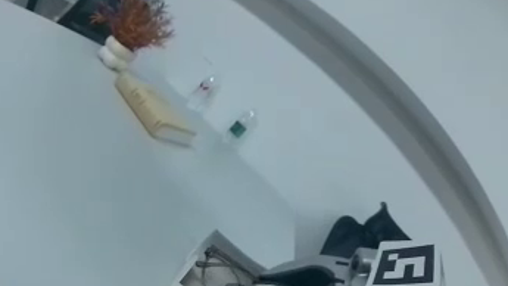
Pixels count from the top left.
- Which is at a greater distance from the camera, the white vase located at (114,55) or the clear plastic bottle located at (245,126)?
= clear plastic bottle
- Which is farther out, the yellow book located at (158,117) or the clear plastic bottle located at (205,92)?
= clear plastic bottle
